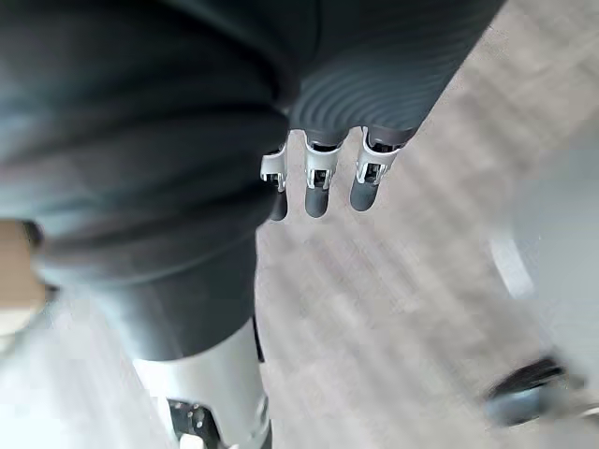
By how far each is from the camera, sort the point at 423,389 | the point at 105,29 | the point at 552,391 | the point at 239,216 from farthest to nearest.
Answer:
1. the point at 423,389
2. the point at 552,391
3. the point at 239,216
4. the point at 105,29

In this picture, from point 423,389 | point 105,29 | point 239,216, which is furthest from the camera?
point 423,389

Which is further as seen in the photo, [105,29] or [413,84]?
[413,84]

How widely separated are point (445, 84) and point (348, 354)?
62.0 cm

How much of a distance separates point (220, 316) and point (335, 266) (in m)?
0.587

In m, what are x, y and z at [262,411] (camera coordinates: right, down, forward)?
(-0.009, 0.050, 0.080)

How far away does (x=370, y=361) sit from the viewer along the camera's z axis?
601mm

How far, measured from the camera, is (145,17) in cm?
3.8

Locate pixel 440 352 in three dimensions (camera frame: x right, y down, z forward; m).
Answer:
(0.284, 0.225, 0.545)

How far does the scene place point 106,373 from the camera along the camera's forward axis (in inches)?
38.79

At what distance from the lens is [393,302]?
584mm

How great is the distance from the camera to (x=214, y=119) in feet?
0.165

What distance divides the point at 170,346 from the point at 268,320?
2.225ft

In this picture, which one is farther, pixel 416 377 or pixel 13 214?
pixel 416 377

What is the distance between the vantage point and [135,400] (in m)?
0.926

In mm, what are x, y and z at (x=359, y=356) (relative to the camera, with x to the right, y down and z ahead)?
(145, 263, 611)

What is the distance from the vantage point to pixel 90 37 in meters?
0.036

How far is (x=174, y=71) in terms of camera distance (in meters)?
0.043

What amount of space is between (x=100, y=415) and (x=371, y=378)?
3.282 ft

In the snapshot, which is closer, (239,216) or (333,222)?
(239,216)

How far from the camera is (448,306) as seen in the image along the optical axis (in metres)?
0.540

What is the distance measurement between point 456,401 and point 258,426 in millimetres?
612

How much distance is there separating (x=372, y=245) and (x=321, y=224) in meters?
0.126
